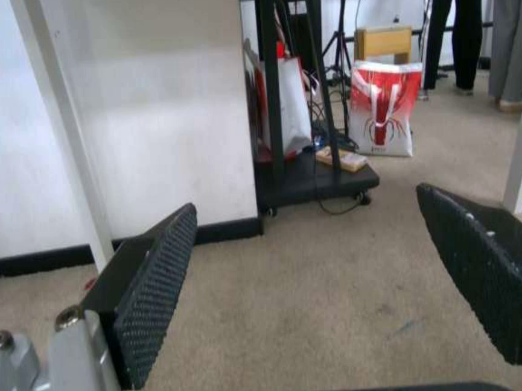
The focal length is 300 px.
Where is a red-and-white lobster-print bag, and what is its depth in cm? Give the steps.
Pixel: (384, 89)
Endpoints: (349, 106), (412, 110)
Apparent size = sqrt((412 - 349)^2 + (110 - 106)^2) = 63 px
True size: about 26.8 cm
Distance from the camera = focal length * true size / apparent size = 300 * 26.8 / 63 = 127.6 cm
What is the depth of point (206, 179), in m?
0.871
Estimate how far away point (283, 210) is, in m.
1.058
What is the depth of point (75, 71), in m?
0.736
